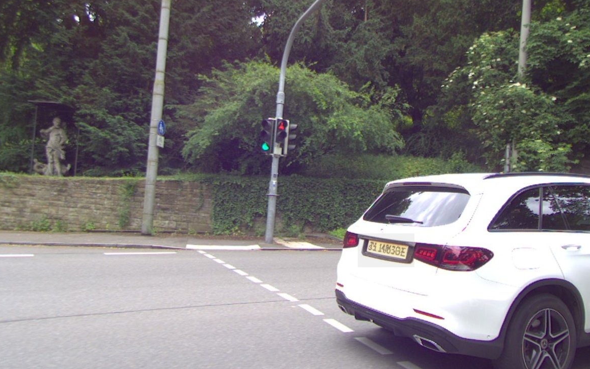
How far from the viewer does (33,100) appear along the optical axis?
62.0 feet

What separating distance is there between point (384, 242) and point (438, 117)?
20.5 m

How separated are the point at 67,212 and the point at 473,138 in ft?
49.7

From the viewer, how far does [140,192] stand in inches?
556

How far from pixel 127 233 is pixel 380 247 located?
10231 mm

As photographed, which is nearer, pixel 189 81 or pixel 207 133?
pixel 207 133

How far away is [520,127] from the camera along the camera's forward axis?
15862 millimetres

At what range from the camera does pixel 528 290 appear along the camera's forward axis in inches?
150

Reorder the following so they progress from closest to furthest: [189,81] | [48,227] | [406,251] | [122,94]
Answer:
[406,251], [48,227], [122,94], [189,81]

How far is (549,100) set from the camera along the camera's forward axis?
53.0 feet

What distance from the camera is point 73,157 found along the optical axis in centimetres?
1873

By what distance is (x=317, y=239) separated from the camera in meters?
4.01

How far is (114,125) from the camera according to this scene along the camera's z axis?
16.8 m

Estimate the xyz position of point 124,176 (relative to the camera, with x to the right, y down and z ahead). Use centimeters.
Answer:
(-510, -23, 1455)

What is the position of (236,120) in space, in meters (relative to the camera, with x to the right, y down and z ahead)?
(-1.71, -1.78, 14.38)

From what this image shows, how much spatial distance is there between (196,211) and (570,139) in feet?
38.5

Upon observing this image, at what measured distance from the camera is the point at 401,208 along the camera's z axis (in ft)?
11.8

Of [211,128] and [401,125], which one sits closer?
[211,128]

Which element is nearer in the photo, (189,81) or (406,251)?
(406,251)

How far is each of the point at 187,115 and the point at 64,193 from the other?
5.14 m

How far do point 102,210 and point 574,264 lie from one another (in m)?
13.1

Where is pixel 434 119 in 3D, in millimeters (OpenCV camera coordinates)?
(5721, -2599, 21138)

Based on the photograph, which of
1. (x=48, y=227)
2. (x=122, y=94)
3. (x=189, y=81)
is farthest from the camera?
(x=189, y=81)
